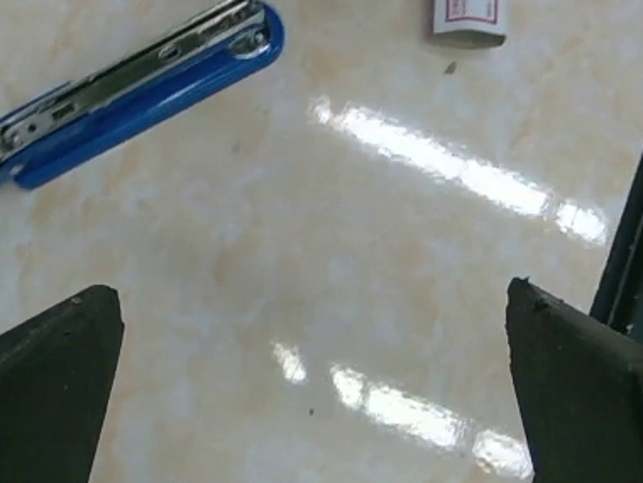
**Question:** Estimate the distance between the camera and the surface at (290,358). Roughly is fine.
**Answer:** About 32 cm.

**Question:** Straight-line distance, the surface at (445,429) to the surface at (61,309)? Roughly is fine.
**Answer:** About 24 cm.

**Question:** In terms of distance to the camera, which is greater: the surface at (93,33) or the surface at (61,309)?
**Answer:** The surface at (93,33).

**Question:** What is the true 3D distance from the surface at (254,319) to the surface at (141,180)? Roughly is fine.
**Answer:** About 9 cm.

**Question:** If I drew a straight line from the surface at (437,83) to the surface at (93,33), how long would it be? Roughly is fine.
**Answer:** About 18 cm.

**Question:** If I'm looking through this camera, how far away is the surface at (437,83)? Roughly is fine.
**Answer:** About 35 cm.

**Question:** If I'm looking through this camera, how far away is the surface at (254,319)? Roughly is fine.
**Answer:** About 32 cm.

